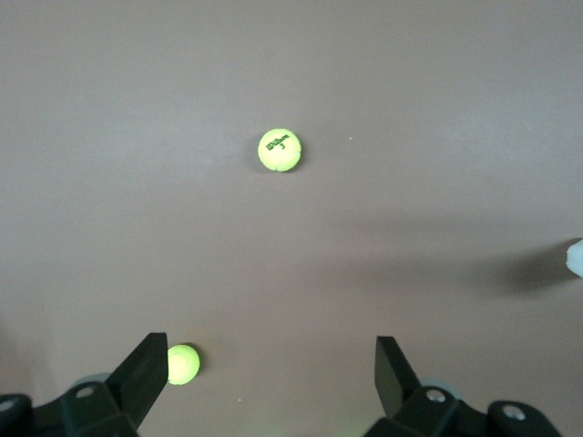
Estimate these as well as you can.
Tell me whether the jaws would still fall short of the tennis ball located at (280,147) once pushed 820 mm along their axis.
=> Nope
up or down, tool frame, gripper line to the tennis ball located at (280,147), how far
=> In gripper coordinates, the vertical delta from the gripper's pointing axis to the tennis ball located at (280,147) is 144 mm up.
